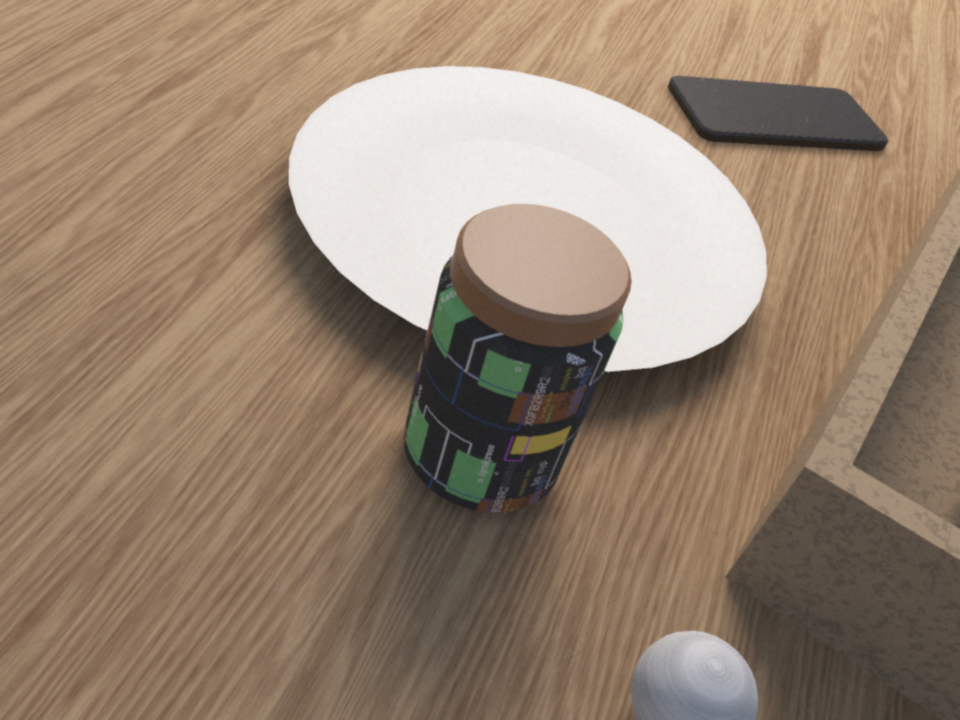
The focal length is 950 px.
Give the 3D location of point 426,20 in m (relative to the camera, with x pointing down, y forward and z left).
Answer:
(-0.244, 0.683, 0.038)

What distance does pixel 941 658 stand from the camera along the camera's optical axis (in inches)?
13.83

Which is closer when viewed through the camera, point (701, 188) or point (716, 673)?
point (716, 673)

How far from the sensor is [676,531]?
404 millimetres

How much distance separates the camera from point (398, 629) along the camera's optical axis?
0.346m

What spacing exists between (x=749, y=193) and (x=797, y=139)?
0.083 meters

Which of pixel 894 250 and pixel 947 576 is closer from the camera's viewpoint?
pixel 947 576

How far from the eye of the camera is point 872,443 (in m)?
0.464

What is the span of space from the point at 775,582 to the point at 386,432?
0.171m

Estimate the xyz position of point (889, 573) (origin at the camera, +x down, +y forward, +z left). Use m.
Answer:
(0.077, 0.344, -0.148)

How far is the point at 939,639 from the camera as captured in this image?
34.7cm

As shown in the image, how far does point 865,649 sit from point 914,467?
0.123 meters

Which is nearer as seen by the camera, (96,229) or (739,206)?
(96,229)

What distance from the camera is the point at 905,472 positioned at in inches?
17.89

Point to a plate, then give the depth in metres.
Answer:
(528, 145), 0.586 metres

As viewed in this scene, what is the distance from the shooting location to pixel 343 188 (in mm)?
503

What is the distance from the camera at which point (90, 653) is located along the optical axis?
12.46 inches

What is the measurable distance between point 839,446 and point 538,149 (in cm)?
30.1
